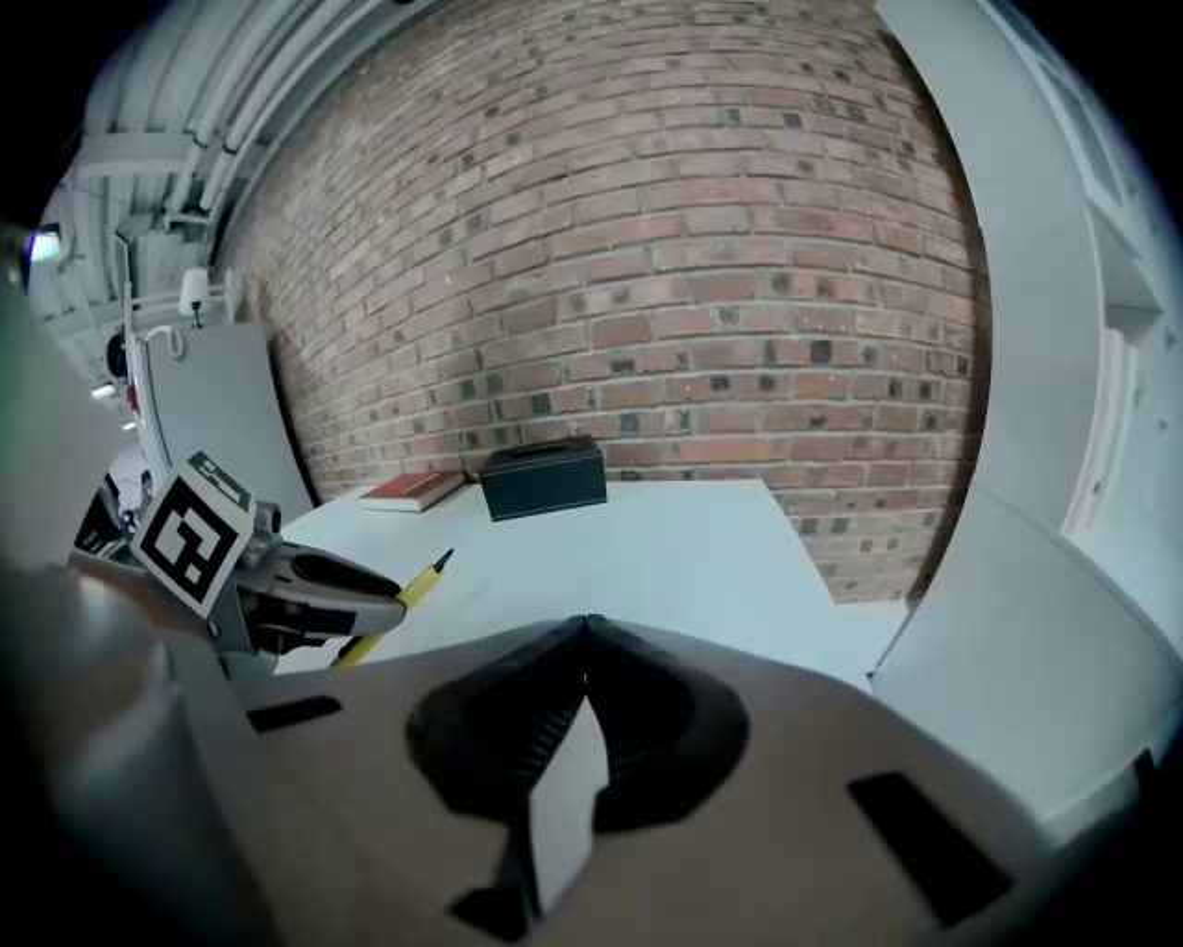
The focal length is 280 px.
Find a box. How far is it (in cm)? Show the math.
Pixel: (551, 474)
Endpoints: (482, 488), (602, 467)
Apparent span = √((602 - 482)² + (488 - 467)²) = 122 px
Real span ≈ 19.4 cm
Distance from the camera = focal length · real span / apparent span = 280 · 19.4 / 122 = 44.5 cm
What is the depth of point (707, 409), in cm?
47.2
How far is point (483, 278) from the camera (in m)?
0.471
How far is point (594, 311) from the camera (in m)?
0.456
